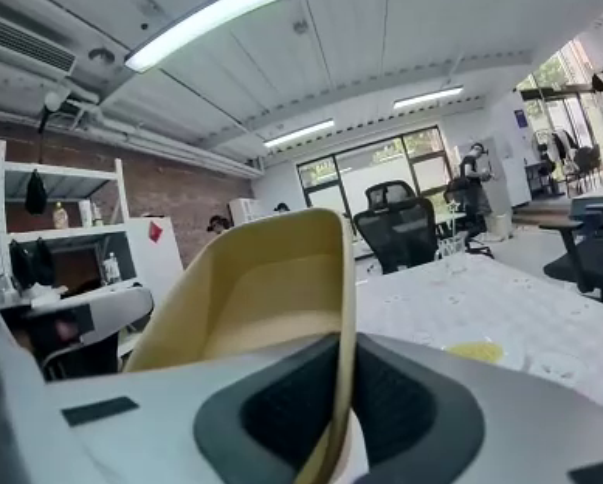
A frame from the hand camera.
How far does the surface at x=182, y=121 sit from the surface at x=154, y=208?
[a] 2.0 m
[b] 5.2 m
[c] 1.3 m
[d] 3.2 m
c
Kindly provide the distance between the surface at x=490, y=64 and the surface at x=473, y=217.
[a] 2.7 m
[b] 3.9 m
a
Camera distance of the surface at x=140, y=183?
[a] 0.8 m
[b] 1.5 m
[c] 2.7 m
c
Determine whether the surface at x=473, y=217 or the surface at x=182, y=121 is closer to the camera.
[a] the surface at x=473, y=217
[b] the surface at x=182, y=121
a
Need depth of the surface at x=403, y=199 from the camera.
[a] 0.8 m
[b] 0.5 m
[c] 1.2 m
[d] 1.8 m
c
